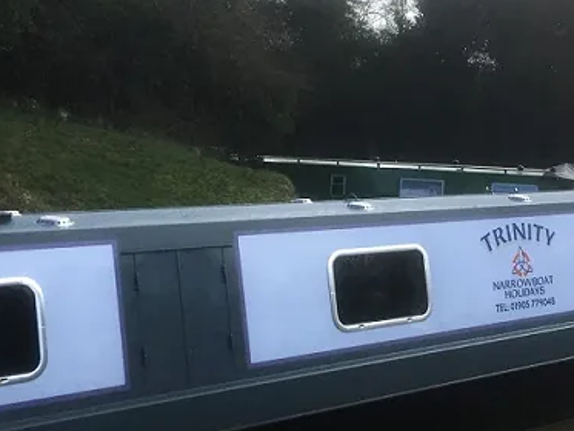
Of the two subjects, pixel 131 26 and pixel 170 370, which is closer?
pixel 170 370

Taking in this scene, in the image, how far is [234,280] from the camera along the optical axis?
16.0 ft

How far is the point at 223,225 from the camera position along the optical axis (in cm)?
490

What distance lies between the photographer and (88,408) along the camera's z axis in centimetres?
436

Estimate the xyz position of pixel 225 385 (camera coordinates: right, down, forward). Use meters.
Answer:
(-0.28, 0.79, 4.71)

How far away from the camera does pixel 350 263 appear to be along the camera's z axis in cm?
533

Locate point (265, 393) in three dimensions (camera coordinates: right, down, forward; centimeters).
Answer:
(-10, 84, 479)

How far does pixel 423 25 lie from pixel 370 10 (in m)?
1.99

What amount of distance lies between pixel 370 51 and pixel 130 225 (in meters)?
18.3

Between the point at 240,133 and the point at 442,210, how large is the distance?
12.0m

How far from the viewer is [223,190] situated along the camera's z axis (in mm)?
12352

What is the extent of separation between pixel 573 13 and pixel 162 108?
9301 millimetres

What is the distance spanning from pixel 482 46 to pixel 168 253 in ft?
59.0

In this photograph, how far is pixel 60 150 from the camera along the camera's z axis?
11.8 m

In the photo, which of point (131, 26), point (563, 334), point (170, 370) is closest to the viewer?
point (170, 370)

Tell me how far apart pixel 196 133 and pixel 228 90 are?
963 millimetres

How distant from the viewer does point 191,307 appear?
4727 mm

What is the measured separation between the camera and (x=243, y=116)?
17.5 meters

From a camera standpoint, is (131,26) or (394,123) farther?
(394,123)

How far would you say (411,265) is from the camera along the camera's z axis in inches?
218

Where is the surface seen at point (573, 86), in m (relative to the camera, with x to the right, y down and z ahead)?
(5.83, -2.62, 20.35)

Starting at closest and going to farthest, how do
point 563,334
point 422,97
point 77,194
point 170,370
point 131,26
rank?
point 170,370 → point 563,334 → point 77,194 → point 131,26 → point 422,97
